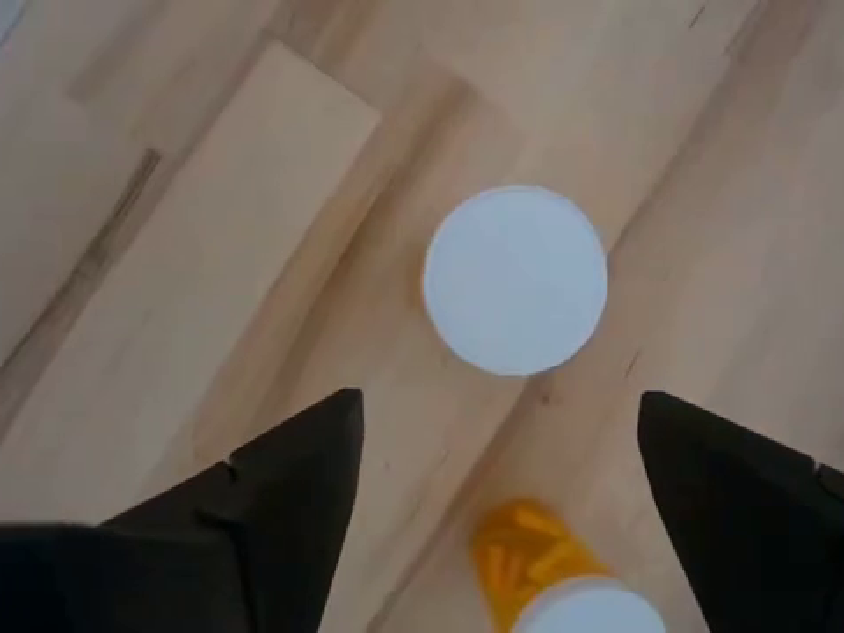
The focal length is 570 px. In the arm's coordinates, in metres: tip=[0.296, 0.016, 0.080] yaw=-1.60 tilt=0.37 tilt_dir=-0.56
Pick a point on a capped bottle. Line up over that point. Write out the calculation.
Capped bottle: pixel (516, 280)
Spot straight below the gripper: (441, 372)
Error right in the image ≈ 0.008 m
Error up in the image ≈ 0.028 m
Image right, in the arm's axes = (cos(yaw), sin(yaw)) = (cos(-1.60), sin(-1.60)) = (-0.029, -1.000)
Image up, in the arm's axes = (-sin(yaw), cos(yaw)) = (1.000, -0.029)
Move = error right * image right + error up * image up = 0.008 * (-0.029, -1.000) + 0.028 * (1.000, -0.029) = (0.028, -0.009) m
Target = tip + move = (0.296, 0.016) + (0.028, -0.009) = (0.324, 0.007) m
Distance to move = sqrt(0.028^2 + (-0.009)^2) = 0.029 m
Lined up before moving (within 0.02 m)? 0.029 >= 0.02, so no
